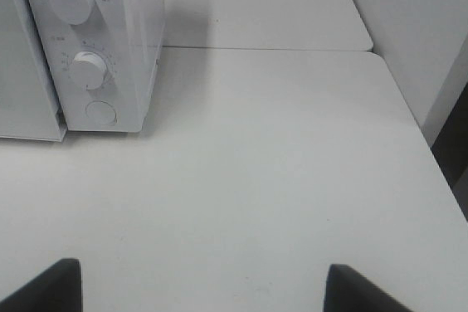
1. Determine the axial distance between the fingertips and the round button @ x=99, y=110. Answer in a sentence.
Along the gripper's pointing direction, the round button @ x=99, y=110 lies ahead of the fingertips by 38.4 centimeters.
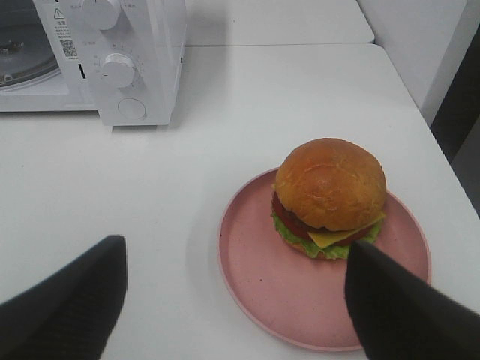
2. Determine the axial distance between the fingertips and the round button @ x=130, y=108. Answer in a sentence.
Along the gripper's pointing direction, the round button @ x=130, y=108 lies ahead of the fingertips by 38.2 centimeters.
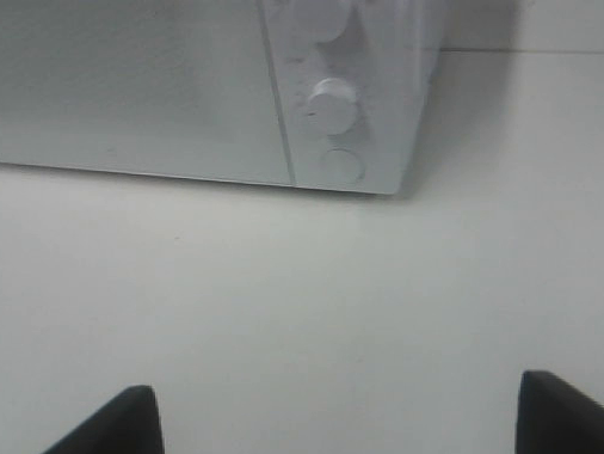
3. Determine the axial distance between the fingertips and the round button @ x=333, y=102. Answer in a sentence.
Along the gripper's pointing direction, the round button @ x=333, y=102 lies ahead of the fingertips by 32.5 centimeters.
